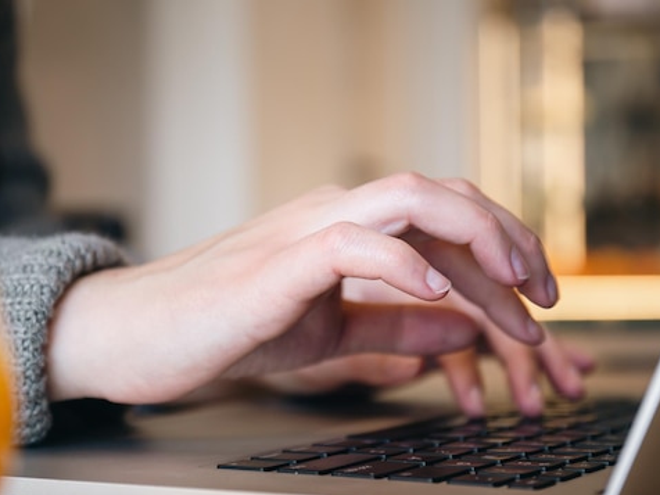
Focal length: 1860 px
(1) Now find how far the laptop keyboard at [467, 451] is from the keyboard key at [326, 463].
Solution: 2.5 in
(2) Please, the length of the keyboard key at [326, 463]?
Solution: 1.4 in
